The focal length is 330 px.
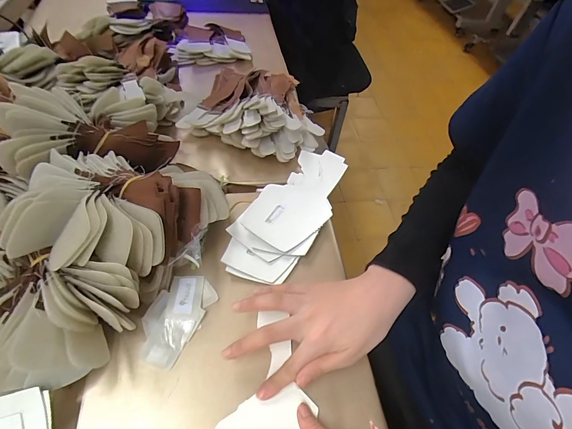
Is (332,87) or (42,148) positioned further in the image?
(332,87)

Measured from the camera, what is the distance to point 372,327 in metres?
0.313

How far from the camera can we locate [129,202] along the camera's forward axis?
31.6 cm

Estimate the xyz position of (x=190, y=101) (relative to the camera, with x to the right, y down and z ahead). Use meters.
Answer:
(-0.158, -0.188, 0.543)

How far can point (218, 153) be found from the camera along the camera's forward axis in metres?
0.509

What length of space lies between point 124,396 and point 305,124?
0.448 metres

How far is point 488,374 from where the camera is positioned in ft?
0.905

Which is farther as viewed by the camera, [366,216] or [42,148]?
[366,216]

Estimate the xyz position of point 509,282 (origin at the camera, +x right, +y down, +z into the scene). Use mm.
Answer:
(183, 56, 268)

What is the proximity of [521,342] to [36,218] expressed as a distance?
1.351 feet

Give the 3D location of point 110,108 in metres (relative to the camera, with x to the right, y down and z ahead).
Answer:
(-0.227, -0.137, 0.421)

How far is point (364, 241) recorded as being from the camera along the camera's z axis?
4.232ft

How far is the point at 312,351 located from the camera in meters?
0.310

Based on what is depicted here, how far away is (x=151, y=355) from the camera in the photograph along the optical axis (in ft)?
1.066

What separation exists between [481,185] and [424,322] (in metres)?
0.168

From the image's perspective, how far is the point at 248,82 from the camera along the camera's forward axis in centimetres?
54.2

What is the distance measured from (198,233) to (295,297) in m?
0.129

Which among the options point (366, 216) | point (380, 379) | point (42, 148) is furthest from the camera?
point (366, 216)

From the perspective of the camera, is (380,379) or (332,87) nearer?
(380,379)

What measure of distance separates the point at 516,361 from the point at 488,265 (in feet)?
0.252

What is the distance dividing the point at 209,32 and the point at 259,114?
0.383 meters

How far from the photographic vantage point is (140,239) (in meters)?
0.305

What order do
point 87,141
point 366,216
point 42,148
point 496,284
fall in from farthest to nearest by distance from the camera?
point 366,216 > point 87,141 > point 42,148 > point 496,284
